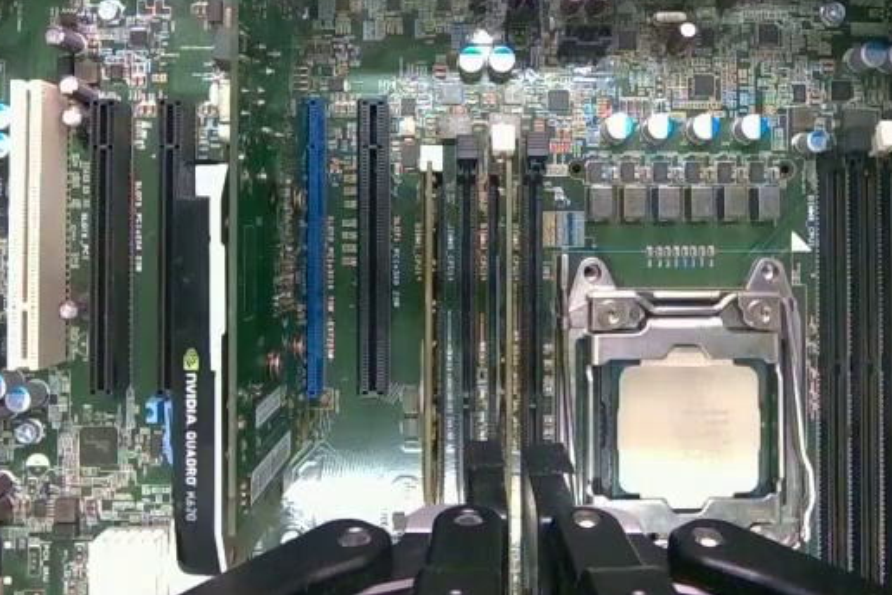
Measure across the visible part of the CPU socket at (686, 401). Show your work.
Physical size ≈ 7.5 cm
Opposite edges: (562, 400), (804, 402)
Size in the image = √((804 − 562)² + (402 − 400)²) = 242 px
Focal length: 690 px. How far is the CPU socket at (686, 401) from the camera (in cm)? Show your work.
Distance from the camera = focal length × physical size ÷ size in the image = 690 × 7.5 ÷ 242 = 21.4 cm
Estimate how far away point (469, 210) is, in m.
0.212
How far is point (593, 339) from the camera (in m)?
0.208
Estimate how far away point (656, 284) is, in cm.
21.5
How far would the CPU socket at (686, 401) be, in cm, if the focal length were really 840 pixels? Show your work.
Distance from the camera = focal length × physical size ÷ size in the image = 840 × 7.5 ÷ 242 = 26.0 cm
